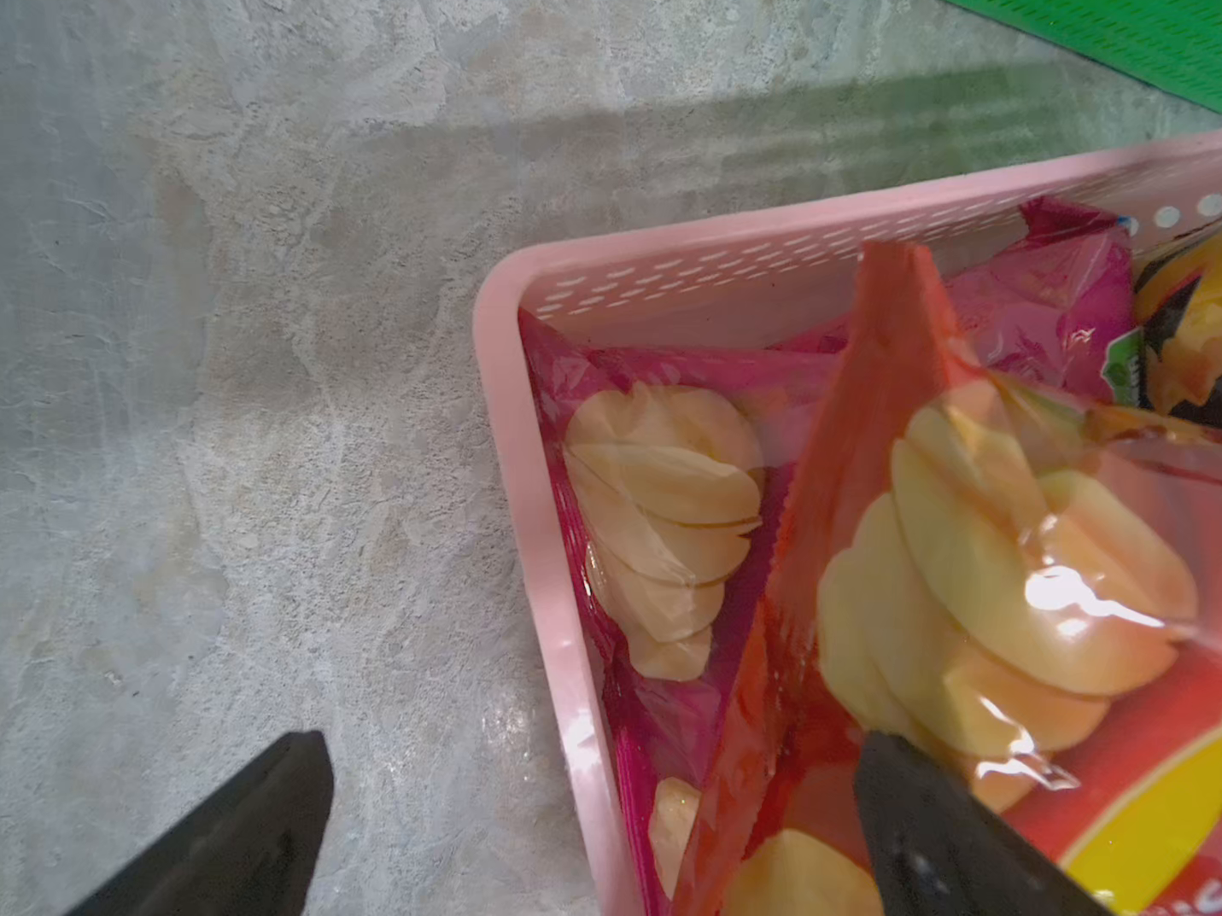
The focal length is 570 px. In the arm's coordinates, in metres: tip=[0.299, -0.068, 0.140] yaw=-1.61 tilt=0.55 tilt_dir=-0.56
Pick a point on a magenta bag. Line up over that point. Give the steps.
Magenta bag: pixel (632, 405)
Spot straight below the gripper: (541, 646)
Offset right in the image ≈ 0.025 m
Offset up in the image ≈ 0.055 m
Image right, in the arm's axes = (cos(yaw), sin(yaw)) = (cos(-1.61), sin(-1.61)) = (-0.039, -0.999)
Image up, in the arm's axes = (-sin(yaw), cos(yaw)) = (0.999, -0.039)
Move = offset right × image right + offset up × image up = 0.025 × (-0.039, -0.999) + 0.055 × (0.999, -0.039) = (0.054, -0.027) m
New position = tip + move = (0.299, -0.068) + (0.054, -0.027) = (0.353, -0.095) m
Length of the move = √(0.054² + (-0.027)²) = 0.060 m
Already lined up (within 0.02 m)? 0.060 ≥ 0.02, so no
